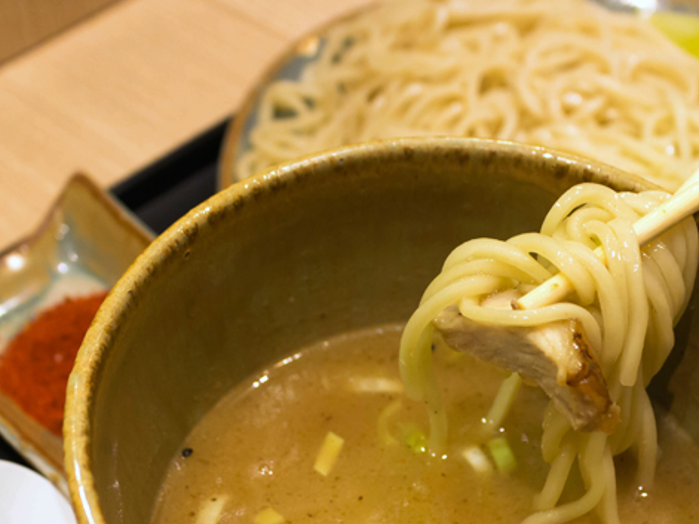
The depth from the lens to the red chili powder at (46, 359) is 36 cm.
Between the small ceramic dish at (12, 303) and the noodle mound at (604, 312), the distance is 17 cm.
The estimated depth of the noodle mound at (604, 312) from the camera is 28 cm.
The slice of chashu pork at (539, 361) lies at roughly 28 cm from the camera.
